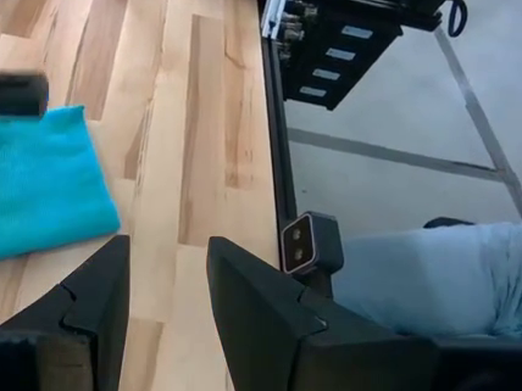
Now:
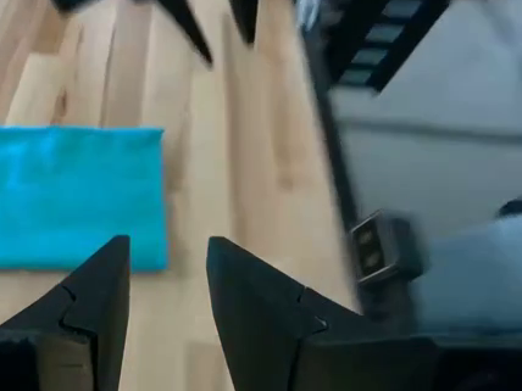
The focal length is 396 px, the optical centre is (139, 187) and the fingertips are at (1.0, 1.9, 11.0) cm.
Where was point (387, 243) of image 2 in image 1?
[316, 240]
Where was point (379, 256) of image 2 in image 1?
[305, 251]
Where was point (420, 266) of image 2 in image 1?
[341, 262]
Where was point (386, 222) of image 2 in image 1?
[317, 222]
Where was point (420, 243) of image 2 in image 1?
[342, 241]
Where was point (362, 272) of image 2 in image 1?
[289, 265]
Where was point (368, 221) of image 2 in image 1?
[300, 220]
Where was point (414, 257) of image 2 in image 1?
[338, 254]
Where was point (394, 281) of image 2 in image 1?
[318, 274]
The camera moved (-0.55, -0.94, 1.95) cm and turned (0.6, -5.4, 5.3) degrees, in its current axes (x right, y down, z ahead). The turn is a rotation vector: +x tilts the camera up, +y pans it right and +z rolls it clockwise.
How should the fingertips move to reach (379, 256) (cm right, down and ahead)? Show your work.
In image 1: (305, 251)
Lens distortion: small, but the parallax is too slight for a reliable depth
Depth: about 28.0 cm
Right of the camera: about 17.2 cm
Down from the camera: about 4.9 cm
Offset = (right, down, depth) - fingertips = (17.2, 4.9, 28.0) - (1.0, 1.9, 11.0) = (16.2, 3.0, 17.0) cm
Between the fingers? no
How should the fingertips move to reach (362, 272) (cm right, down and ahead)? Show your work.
In image 1: (289, 265)
Lens distortion: small, but the parallax is too slight for a reliable depth
Depth: about 29.6 cm
Right of the camera = (x - centre x) * depth / focal length = (362 - 139) * 29.6 / 396 = 16.7 cm
Down from the camera = (y - centre y) * depth / focal length = (272 - 187) * 29.6 / 396 = 6.4 cm
Offset = (right, down, depth) - fingertips = (16.7, 6.4, 29.6) - (1.0, 1.9, 11.0) = (15.7, 4.5, 18.6) cm
Between the fingers? no
